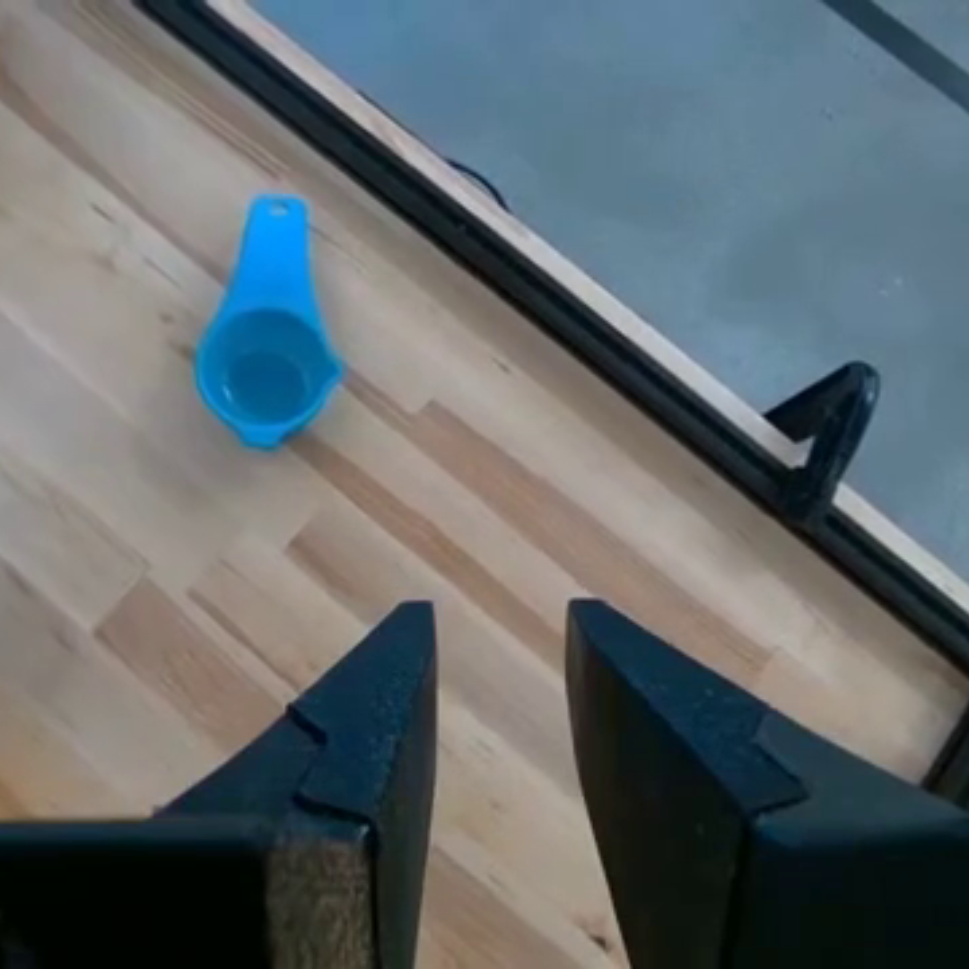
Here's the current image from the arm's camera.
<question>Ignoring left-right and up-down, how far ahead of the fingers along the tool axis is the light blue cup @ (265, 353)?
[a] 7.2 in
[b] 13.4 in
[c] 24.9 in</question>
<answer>b</answer>
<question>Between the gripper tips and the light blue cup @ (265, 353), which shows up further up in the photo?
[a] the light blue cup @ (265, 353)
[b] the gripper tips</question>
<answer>a</answer>
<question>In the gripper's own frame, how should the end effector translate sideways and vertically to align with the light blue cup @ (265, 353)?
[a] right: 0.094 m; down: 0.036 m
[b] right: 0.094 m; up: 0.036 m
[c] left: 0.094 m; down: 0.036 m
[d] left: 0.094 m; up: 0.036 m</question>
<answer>c</answer>
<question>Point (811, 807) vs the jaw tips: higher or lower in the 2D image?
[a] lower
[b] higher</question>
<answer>a</answer>
